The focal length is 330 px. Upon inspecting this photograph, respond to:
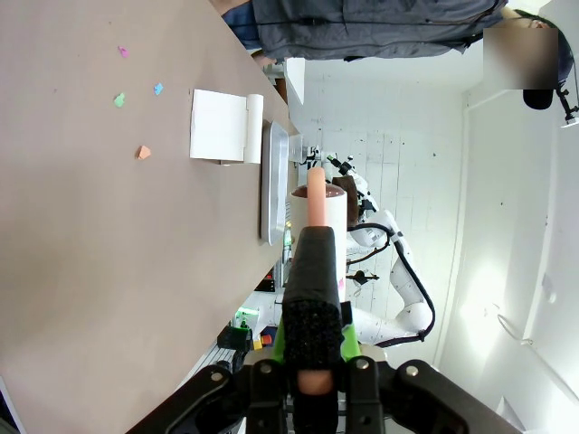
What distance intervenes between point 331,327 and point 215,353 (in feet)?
3.27

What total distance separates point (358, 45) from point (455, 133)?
347.0 centimetres

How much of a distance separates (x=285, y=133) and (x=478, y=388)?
3.10 meters

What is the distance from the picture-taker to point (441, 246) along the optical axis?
3711 mm

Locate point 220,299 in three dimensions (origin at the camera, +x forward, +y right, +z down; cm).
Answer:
(62.0, -13.5, 15.2)

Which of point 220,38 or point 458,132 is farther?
point 458,132

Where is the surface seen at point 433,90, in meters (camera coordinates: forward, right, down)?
(3.562, 1.784, -1.617)

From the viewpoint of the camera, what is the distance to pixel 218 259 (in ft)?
1.97

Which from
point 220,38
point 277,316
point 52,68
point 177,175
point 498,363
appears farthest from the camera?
point 498,363

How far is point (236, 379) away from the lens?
0.10m

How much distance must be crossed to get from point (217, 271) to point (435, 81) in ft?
12.47

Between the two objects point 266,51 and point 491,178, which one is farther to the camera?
point 491,178

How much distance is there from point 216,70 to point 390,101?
366.5cm

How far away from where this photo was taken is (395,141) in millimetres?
3740

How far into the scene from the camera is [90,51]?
22.4cm

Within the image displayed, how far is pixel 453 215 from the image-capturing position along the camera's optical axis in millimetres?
3652

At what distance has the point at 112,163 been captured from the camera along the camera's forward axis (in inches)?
11.16

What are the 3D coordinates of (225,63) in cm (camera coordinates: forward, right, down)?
(55.2, -11.7, -29.3)

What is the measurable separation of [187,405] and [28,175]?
0.21m

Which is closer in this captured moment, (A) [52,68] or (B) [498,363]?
(A) [52,68]

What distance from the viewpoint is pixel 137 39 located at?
0.28 metres

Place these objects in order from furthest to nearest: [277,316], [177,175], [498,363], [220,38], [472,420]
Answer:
[498,363], [277,316], [220,38], [177,175], [472,420]

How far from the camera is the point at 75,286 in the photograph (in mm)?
239
